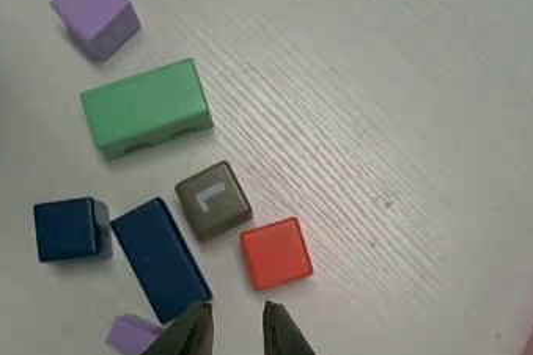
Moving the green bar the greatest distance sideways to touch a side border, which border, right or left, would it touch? right
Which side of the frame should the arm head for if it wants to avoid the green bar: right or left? right
